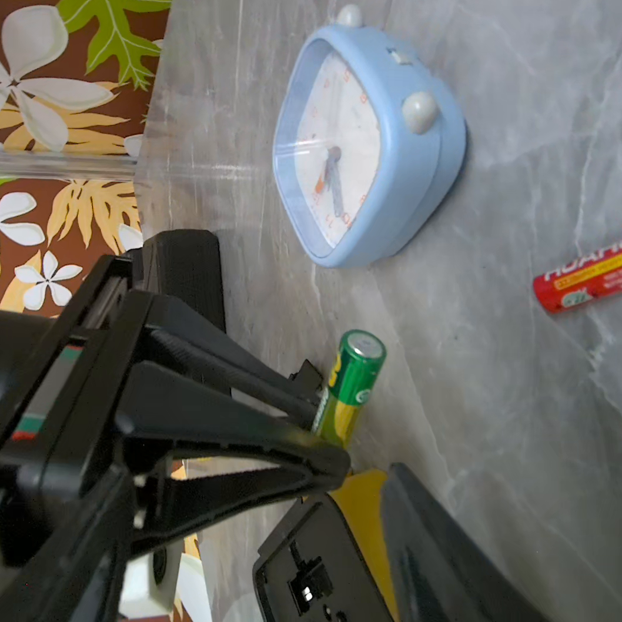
Operator: To get the alarm sharp after focusing on the green battery at (361, 355), would the focus have to move farther out?
Robot: Yes.
Operator: If the lens is focused on the alarm, should I tell the photographer to turn the focus farther or nearer to sharpen the green battery at (361, 355)?
Robot: Nearer.
